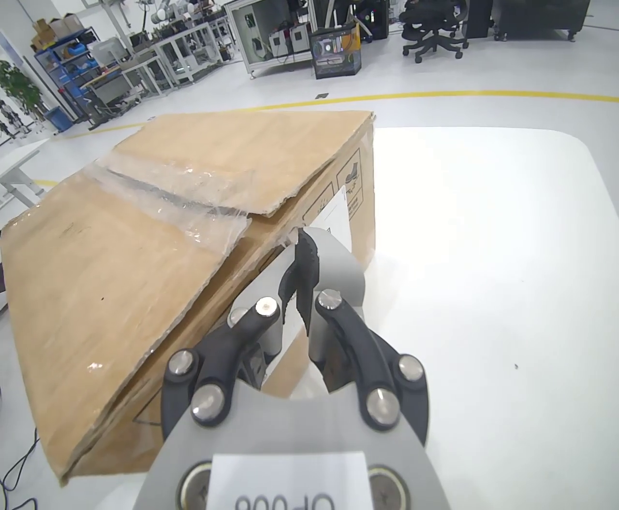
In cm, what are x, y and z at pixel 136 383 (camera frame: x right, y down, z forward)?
(-6.7, 5.5, 9.3)

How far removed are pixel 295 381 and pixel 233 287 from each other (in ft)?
0.47

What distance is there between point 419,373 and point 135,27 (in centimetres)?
646.7

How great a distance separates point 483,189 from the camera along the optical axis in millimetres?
292

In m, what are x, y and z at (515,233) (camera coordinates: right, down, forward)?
(0.245, -0.018, 0.244)

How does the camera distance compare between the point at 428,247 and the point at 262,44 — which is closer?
the point at 428,247

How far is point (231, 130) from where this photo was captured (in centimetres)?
19.8

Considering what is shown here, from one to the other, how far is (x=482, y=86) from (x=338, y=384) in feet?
7.94

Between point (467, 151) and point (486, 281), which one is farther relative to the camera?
point (467, 151)

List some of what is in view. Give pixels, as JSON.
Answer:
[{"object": "white label", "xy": [333, 218]}]

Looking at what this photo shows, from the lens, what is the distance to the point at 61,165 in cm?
303.0

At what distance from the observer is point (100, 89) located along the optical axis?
3728 millimetres

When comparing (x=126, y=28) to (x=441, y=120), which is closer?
(x=441, y=120)

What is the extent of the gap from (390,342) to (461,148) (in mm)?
330

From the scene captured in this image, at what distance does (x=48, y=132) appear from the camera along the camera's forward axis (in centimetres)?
411.8

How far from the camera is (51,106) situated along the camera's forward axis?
12.796 ft

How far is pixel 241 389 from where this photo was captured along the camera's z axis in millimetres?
62

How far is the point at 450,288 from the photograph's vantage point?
9.09 inches
